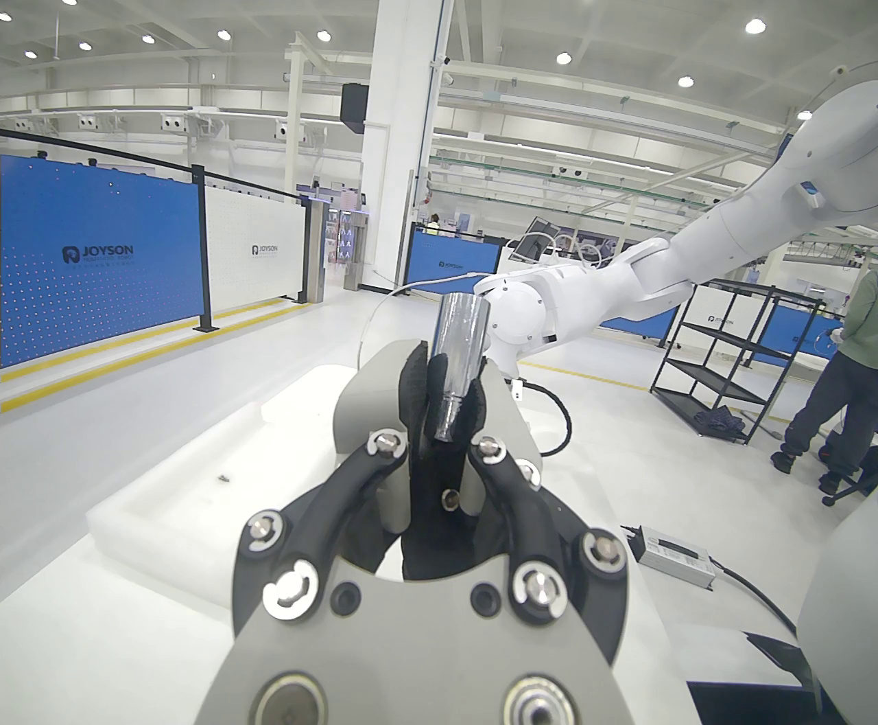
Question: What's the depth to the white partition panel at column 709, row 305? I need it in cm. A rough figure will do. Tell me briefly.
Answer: I'd estimate 424 cm.

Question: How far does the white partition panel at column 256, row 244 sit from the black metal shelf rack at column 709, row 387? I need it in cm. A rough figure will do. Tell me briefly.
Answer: About 383 cm apart.

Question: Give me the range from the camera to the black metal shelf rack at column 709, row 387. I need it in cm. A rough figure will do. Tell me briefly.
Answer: The camera is 225 cm from the black metal shelf rack at column 709, row 387.

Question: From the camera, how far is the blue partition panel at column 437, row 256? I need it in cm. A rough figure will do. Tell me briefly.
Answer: About 526 cm from the camera.

